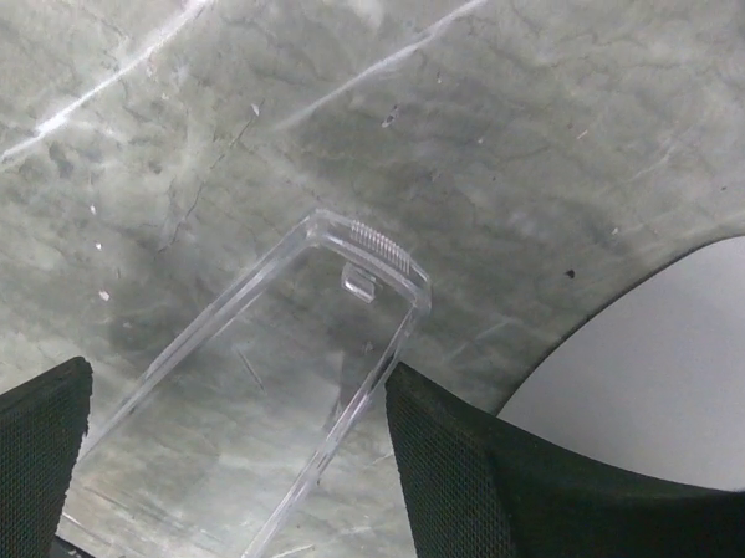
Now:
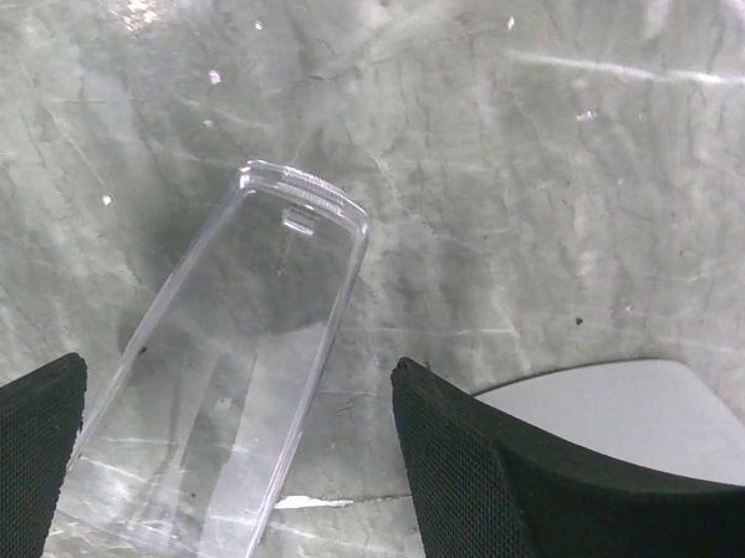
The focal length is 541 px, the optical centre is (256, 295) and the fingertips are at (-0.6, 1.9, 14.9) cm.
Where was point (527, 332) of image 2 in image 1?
[527, 312]
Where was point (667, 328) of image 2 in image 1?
[687, 220]
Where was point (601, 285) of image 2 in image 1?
[560, 230]
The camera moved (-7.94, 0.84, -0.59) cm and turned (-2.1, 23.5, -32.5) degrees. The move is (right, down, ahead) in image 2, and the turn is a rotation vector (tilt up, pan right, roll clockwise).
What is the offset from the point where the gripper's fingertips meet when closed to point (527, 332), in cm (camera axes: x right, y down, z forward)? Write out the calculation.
Same point in image 1: (527, 312)
Lens distortion: small
Corrected for the turn = (527, 312) rotated by (2.1, -23.5, 32.5) degrees = (256, 363)
Parallax in x = 256 − 527 = -271 px
Pixels from centre = 256 − 256 = 0 px
Depth = (focal length × move right − pixels from centre × move ahead) / parallax = (541 × (-7.94) − 0 × (-0.59)) / (-271) = (-4295.54 − 0) / (-271) = -4295.54 / (-271) = 15.9 cm
Right of the camera = (x − centre x) × depth / focal length = (527 − 256) × 15.9 / 541 = 8.0 cm
Down from the camera = (y − centre y) × depth / focal length = (332 − 295) × 15.9 / 541 = 1.1 cm
From the fingertips = (right, down, depth) − fingertips = (8.0, 1.1, 15.9) − (-0.6, 1.9, 14.9) = (8.6, -0.8, 1.0) cm
Would closing now pinch that exact spot? no
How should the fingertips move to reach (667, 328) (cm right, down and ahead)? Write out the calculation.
Same point in image 1: (687, 220)
Lens distortion: small
Corrected for the turn = (687, 220) rotated by (2.1, -23.5, 32.5) degrees = (394, 359)
Parallax in x = 394 − 667 = -273 px
Pixels from centre = 394 − 256 = 138 px
Depth = (focal length × move right − pixels from centre × move ahead) / parallax = (541 × (-7.94) − 138 × (-0.59)) / (-273) = (-4295.54 − (-81.42)) / (-273) = -4214.12 / (-273) = 15.4 cm
Right of the camera = (x − centre x) × depth / focal length = (667 − 256) × 15.4 / 541 = 11.7 cm
Down from the camera = (y − centre y) × depth / focal length = (328 − 295) × 15.4 / 541 = 0.9 cm
From the fingertips = (right, down, depth) − fingertips = (11.7, 0.9, 15.4) − (-0.6, 1.9, 14.9) = (12.3, -1.0, 0.5) cm
Would closing now pinch that exact spot? no
